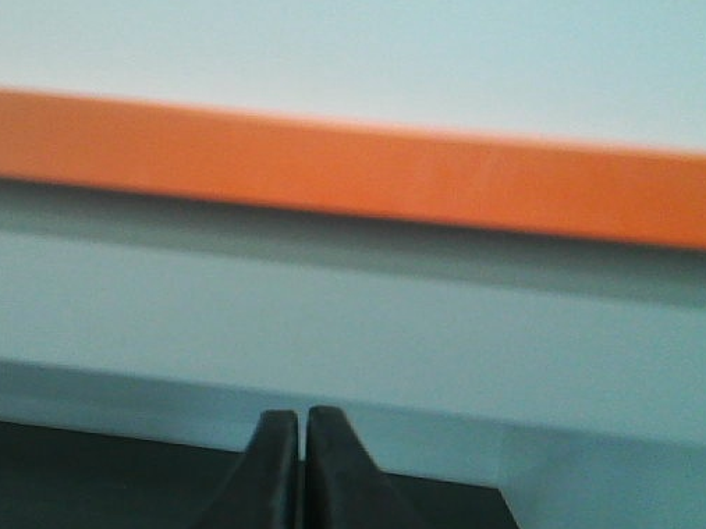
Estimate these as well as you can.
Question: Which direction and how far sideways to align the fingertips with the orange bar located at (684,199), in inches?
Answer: Right 4.3 in.

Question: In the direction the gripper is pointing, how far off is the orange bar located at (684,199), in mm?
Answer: About 91 mm.

